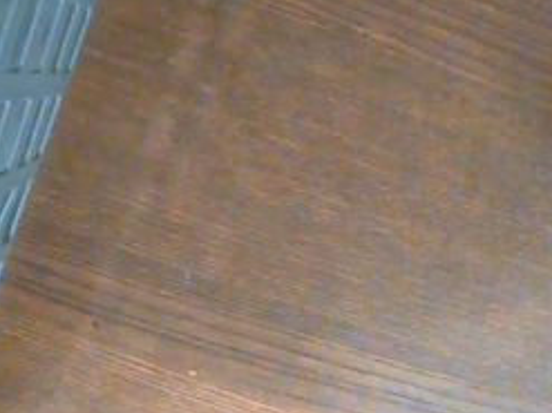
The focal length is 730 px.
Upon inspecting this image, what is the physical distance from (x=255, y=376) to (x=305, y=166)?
103 millimetres

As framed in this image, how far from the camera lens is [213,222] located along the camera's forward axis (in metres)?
0.345

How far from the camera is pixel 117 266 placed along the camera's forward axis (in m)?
0.351

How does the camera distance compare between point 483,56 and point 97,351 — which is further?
point 97,351

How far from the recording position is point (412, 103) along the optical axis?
331 mm

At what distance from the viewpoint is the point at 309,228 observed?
1.124 feet

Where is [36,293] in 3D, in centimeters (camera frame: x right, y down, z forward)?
(-11.3, 4.1, 35.5)

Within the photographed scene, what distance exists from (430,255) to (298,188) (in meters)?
0.069

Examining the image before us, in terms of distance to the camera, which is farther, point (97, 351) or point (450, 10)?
point (97, 351)

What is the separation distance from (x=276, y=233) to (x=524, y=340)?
0.128 m

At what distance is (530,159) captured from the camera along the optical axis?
33.2 centimetres

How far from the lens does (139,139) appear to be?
0.342 meters

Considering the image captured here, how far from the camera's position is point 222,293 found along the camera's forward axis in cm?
34.9

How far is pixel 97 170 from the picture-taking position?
34.5cm

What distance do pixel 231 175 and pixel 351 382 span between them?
114 millimetres

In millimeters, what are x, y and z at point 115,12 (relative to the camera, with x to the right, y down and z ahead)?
(-74, -90, 334)

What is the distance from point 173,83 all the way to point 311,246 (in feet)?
0.328

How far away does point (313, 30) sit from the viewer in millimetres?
329

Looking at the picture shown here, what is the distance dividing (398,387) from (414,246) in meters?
0.068

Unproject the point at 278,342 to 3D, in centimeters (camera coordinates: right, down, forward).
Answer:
(0.1, 6.4, 35.1)
